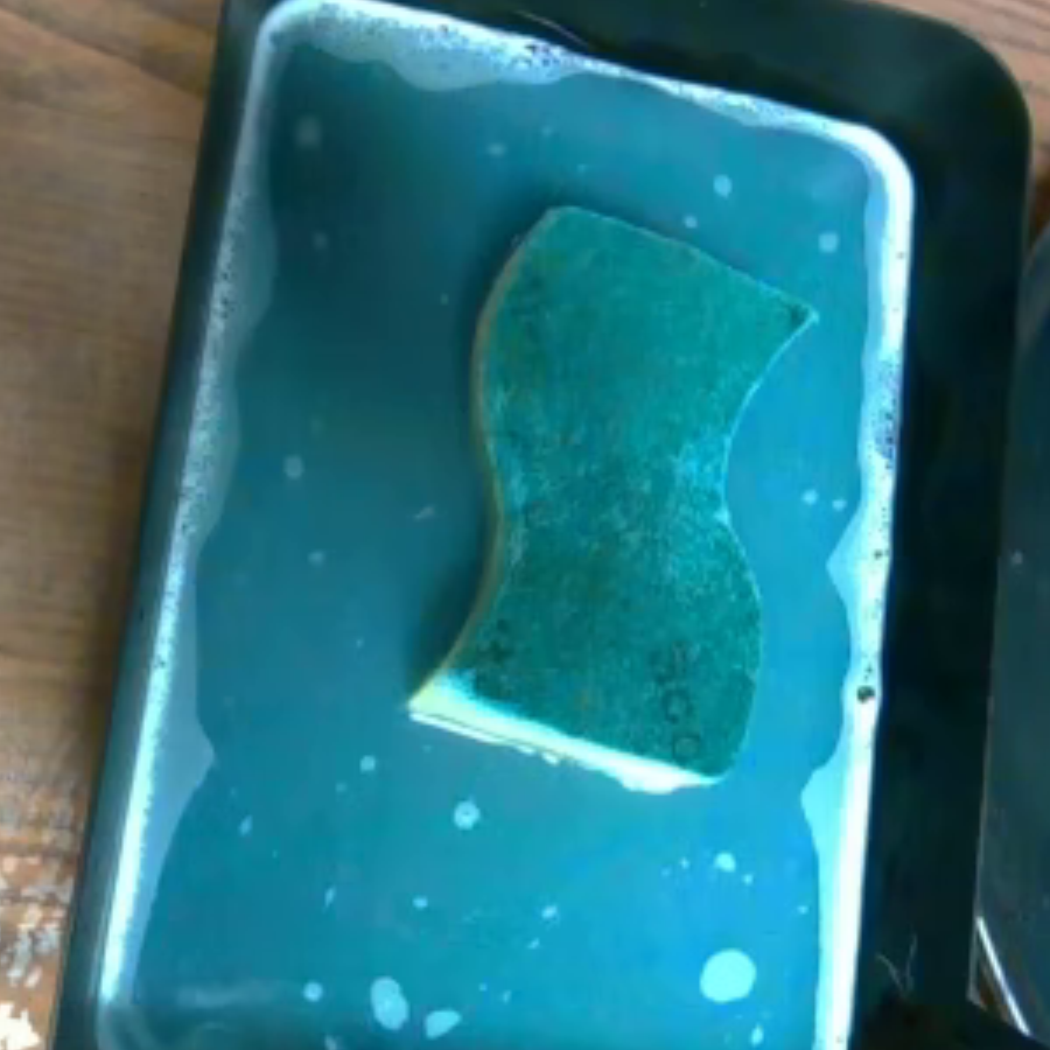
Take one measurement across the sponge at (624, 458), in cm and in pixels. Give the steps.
Physical span ≈ 11.6 cm
Edge pixels: (572, 756), (663, 239)
Span in the image = √((663 - 572)² + (756 - 239)²) = 525 px
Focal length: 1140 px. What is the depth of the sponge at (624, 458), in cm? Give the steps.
Distance = focal length × physical span / span in the image = 1140 × 11.6 / 525 = 25.2 cm
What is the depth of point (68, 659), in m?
0.251
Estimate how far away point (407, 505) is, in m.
0.262
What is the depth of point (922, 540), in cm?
27.1
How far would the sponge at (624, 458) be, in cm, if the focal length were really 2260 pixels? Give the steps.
Distance = focal length × physical span / span in the image = 2260 × 11.6 / 525 = 49.9 cm
